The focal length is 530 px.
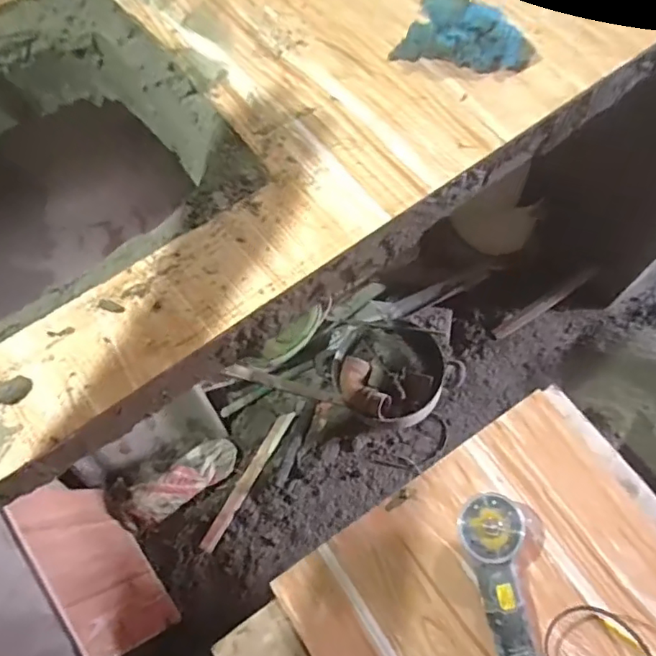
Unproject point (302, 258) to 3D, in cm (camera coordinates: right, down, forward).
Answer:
(-2.4, -6.7, 52.7)

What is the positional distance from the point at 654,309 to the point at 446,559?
1162 mm

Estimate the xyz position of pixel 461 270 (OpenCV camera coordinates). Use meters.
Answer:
(0.398, -0.170, 1.570)

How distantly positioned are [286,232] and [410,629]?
0.726m

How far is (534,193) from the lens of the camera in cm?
140.7

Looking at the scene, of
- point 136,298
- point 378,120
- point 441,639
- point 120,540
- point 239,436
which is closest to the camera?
point 136,298

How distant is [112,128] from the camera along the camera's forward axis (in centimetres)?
111.7

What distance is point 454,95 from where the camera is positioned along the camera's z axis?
622 mm

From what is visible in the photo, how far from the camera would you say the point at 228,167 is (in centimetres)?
58.2

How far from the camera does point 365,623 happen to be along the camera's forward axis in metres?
0.895

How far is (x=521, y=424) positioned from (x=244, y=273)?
73.3 cm

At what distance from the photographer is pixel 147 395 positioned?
1.770ft

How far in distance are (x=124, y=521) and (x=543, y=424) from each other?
1.014 metres

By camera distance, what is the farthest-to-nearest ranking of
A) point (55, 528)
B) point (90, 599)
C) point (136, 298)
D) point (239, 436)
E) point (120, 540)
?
point (239, 436) → point (120, 540) → point (55, 528) → point (90, 599) → point (136, 298)

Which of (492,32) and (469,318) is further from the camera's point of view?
(469,318)

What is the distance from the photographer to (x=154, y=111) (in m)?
0.701

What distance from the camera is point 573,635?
87.2 cm

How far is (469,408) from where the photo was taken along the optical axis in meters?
1.466

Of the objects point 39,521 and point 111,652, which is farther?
point 39,521

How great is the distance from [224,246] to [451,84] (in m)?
0.331

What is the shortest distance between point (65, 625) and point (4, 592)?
139 millimetres

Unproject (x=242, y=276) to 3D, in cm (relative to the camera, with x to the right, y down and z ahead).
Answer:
(-7.9, -4.8, 51.4)

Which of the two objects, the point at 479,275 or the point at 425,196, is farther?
the point at 479,275
